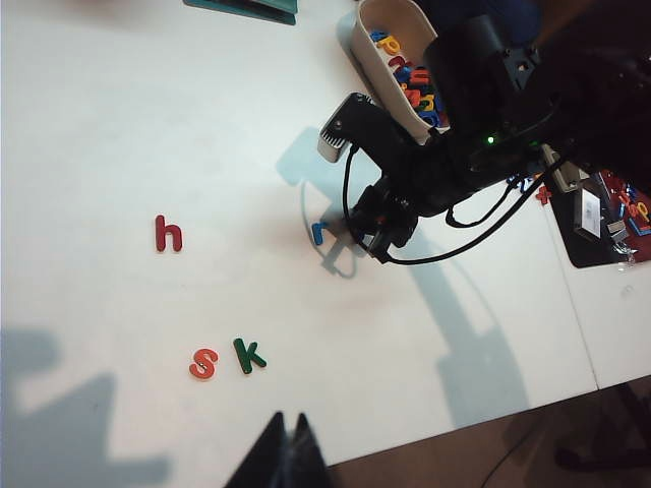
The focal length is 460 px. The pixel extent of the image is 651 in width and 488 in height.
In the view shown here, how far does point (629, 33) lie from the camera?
2.214 ft

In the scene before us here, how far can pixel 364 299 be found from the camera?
47.7 centimetres

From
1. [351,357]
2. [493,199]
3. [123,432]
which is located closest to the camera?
[123,432]

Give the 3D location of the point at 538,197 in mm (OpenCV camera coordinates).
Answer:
(289, -67, 656)

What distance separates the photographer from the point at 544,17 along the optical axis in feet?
2.19

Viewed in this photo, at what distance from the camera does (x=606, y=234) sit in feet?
2.25

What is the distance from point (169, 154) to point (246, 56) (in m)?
0.15

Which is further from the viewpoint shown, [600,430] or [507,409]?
[600,430]

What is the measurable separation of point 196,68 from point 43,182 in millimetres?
188

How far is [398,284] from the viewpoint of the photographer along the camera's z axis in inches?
19.79

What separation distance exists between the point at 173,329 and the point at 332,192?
217mm

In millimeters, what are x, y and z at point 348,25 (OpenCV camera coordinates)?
(18, -280, 591)

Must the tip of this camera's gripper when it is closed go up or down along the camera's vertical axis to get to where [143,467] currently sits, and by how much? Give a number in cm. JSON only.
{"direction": "down", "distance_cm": 12.8}

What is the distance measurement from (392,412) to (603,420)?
1505mm

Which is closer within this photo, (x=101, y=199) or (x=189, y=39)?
(x=101, y=199)

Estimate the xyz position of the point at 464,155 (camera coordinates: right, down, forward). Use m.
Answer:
(0.098, -0.068, 0.347)

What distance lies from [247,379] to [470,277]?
0.29 meters

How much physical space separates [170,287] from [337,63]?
0.34m

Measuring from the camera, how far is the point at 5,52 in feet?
1.29

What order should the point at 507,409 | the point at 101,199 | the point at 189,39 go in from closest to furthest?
the point at 101,199 → the point at 189,39 → the point at 507,409

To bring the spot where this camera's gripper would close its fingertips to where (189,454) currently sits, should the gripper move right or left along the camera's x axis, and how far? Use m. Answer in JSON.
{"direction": "left", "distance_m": 0.103}

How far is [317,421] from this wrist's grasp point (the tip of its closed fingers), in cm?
34.2

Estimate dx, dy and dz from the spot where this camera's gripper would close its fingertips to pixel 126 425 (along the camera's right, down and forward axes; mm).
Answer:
(-147, 98, 255)

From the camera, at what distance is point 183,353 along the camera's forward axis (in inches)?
15.08

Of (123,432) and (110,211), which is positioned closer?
(123,432)

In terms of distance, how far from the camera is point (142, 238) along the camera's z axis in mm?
397

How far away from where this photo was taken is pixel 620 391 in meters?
1.65
